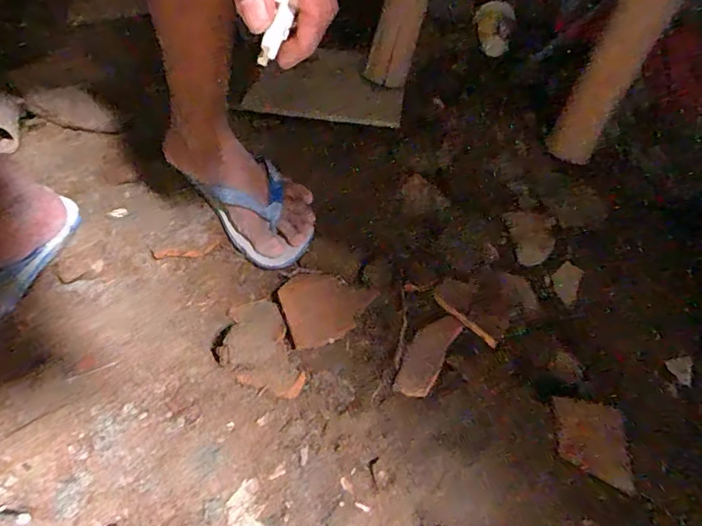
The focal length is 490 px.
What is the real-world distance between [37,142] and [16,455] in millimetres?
437

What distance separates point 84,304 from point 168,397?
0.156 meters

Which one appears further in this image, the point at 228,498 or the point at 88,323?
the point at 88,323

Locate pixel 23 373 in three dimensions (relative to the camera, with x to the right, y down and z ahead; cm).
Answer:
(-32.3, 10.9, 48.0)

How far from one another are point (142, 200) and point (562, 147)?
22.59 inches

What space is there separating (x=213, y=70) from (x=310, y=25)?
0.275 meters

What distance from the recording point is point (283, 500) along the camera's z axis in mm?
424

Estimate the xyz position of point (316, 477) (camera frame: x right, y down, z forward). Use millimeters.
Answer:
(-31, 193, 437)

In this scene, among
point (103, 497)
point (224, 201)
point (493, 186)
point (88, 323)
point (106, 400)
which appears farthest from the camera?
point (493, 186)

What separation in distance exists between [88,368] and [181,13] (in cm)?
35.8

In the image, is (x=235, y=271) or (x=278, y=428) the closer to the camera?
(x=278, y=428)

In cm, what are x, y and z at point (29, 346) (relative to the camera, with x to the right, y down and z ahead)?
(-32.8, 8.5, 49.6)

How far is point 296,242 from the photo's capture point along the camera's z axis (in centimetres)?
57.0

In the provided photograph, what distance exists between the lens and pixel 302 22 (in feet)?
0.903

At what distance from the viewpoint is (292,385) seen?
1.554 feet

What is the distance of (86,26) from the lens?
671 mm

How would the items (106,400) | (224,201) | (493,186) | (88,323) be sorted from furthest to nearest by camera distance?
(493,186)
(224,201)
(88,323)
(106,400)

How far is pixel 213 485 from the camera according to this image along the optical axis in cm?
42.1

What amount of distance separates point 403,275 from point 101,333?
1.095 feet

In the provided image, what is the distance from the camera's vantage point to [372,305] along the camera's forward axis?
1.799ft

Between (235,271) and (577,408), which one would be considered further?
(235,271)

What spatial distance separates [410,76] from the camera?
0.755 m

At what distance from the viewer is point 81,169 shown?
0.650 m
